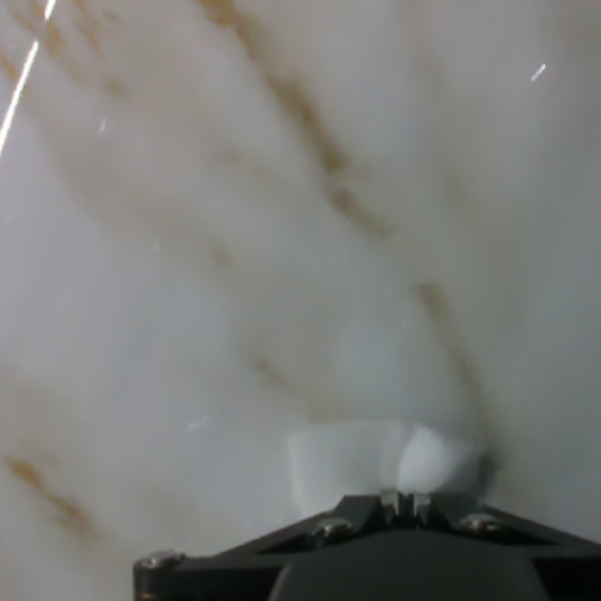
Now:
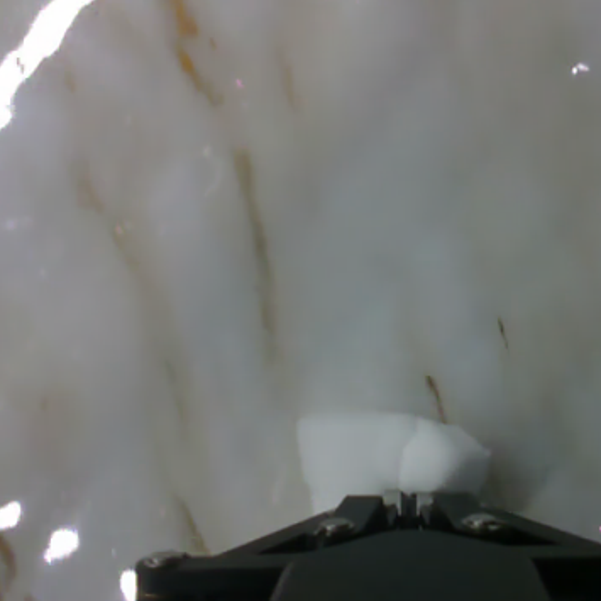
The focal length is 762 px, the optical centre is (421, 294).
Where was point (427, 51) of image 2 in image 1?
[573, 134]
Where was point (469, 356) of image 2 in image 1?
out of view
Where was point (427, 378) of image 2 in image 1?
out of view
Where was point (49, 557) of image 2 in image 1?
out of view
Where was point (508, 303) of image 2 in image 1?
out of view
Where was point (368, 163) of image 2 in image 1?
[543, 271]
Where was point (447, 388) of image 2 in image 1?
out of view
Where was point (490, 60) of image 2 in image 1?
out of view
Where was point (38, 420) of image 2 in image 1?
out of view
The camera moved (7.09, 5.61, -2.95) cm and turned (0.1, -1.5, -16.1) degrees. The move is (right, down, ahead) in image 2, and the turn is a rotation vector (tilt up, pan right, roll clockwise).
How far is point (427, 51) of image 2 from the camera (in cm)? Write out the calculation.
In image 1: (573, 134)
Lens distortion: small
Corrected for the turn = (573, 134) rotated by (-0.1, 1.5, 16.1) degrees = (632, 186)
Disparity in x = 632 - 427 = 205 px
Pixels from centre = 632 - 421 = 211 px
Depth = (focal length × move right - pixels from centre × move ahead) / disparity = (762 × 7.09 - 211 × (-2.95)) / 205 = (5402.58 - (-622.45)) / 205 = 6025.03 / 205 = 29.4 cm
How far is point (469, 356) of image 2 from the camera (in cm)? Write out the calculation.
In image 1: out of view, so can't triangulate
Estimated depth ≈ 29.0 cm
